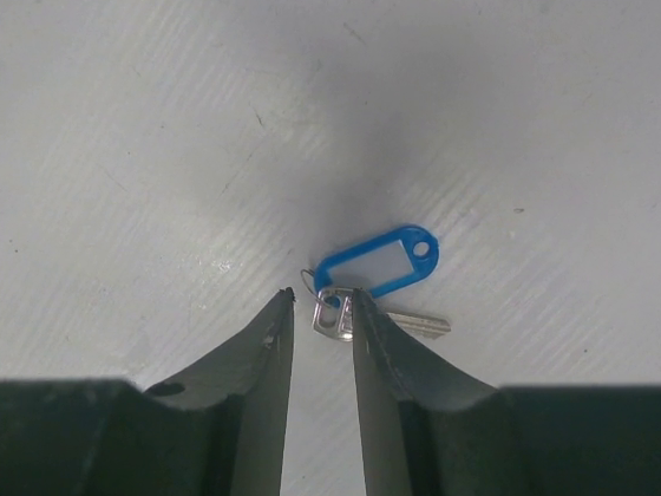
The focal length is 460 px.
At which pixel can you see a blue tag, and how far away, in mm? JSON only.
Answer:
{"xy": [378, 260], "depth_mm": 173}

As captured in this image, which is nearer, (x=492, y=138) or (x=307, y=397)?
(x=492, y=138)

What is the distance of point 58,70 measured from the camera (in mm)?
161

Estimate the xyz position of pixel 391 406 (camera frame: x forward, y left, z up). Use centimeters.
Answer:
(6.7, -0.9, -2.3)

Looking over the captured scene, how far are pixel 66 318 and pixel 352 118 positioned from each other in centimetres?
13.9

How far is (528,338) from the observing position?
0.178 meters

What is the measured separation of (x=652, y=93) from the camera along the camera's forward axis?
0.154 m

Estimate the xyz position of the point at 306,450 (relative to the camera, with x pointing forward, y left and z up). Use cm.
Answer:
(19.6, 1.0, -8.6)

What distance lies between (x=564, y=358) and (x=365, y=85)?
0.129 m

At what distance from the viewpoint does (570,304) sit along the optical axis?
0.174 metres

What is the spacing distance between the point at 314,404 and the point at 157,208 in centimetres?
10.0

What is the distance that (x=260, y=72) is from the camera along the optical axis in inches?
6.23

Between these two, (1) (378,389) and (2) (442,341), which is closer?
(1) (378,389)

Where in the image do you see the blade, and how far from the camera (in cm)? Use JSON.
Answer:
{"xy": [421, 325], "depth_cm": 17.8}

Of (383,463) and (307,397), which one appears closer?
(383,463)

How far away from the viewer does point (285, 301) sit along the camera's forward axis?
0.132 metres

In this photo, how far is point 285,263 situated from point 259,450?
0.336 ft

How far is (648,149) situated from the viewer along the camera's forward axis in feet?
0.521

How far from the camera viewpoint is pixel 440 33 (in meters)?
0.153
